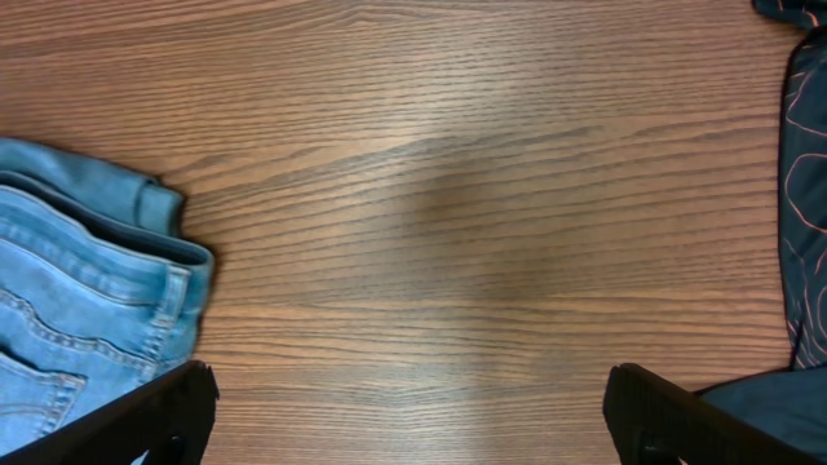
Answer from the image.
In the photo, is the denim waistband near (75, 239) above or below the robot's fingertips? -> above
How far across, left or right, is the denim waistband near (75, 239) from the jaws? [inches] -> 10 in to the left
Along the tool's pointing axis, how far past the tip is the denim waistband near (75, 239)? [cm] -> 20 cm
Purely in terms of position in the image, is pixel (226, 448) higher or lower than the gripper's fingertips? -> lower
